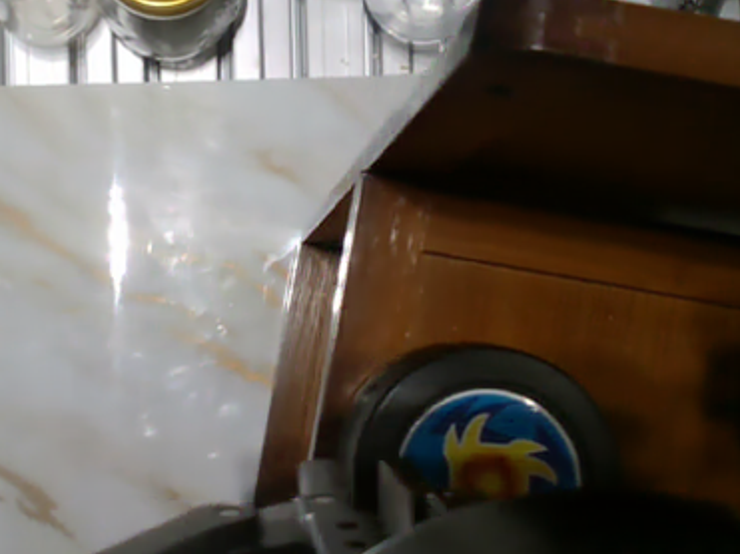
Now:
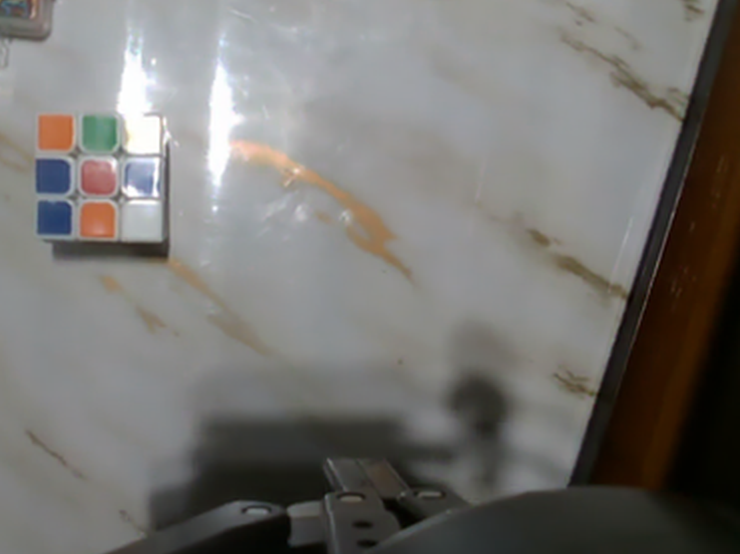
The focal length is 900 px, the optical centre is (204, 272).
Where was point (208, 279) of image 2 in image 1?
out of view
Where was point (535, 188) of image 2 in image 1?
[166, 455]
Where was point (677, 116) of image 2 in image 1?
[271, 386]
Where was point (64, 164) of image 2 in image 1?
out of view
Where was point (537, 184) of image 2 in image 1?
[167, 451]
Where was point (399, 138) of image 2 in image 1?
[54, 426]
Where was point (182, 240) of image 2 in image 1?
out of view
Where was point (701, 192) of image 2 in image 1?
[287, 451]
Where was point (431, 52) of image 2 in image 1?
[72, 355]
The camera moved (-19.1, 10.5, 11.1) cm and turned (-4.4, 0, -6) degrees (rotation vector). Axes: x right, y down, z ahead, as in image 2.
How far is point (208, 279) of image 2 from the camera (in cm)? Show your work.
In image 1: out of view, so can't triangulate
Estimated depth ≈ 43.7 cm
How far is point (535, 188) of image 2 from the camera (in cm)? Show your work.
In image 1: (166, 455)
Lens distortion: small
Corrected for the turn = (166, 455) rotated by (4.4, 0, 6) degrees = (151, 379)
Disparity in x = 151 - 535 = -384 px
Pixels from centre = 151 - 204 = -53 px
Depth = (focal length · move right - pixels from centre · move ahead) / disparity = (900 · (-19.1) - (-53) · 11.1) / (-384) = (-17190 - (-588.3)) / (-384) = -16601.7 / (-384) = 43.2 cm
